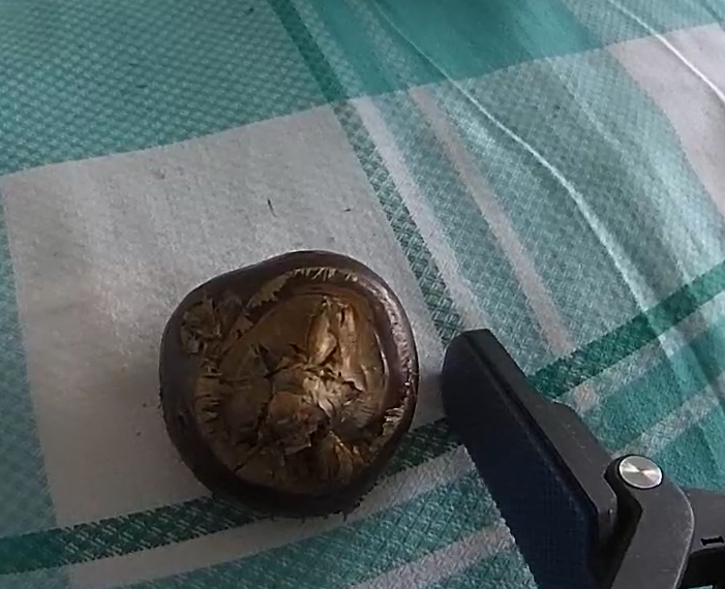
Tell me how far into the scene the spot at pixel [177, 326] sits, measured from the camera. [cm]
9.7

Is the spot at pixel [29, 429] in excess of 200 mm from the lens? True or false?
False.

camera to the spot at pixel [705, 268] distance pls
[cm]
15.0

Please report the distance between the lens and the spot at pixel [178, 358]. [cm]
9.5

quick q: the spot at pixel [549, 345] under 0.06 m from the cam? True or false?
False.

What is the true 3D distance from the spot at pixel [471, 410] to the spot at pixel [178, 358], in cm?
5.1

